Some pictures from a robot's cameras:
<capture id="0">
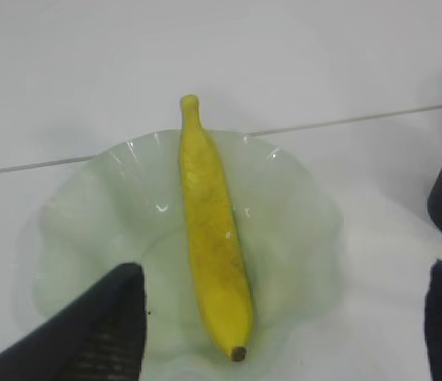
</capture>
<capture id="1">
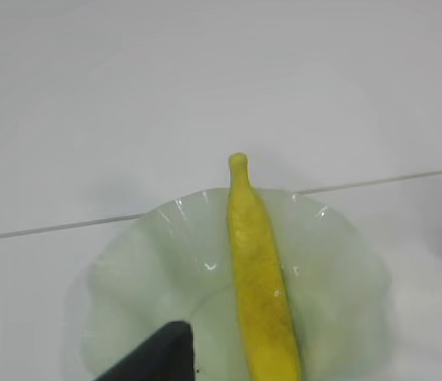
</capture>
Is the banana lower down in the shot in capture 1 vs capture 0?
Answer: yes
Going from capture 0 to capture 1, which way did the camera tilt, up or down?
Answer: up
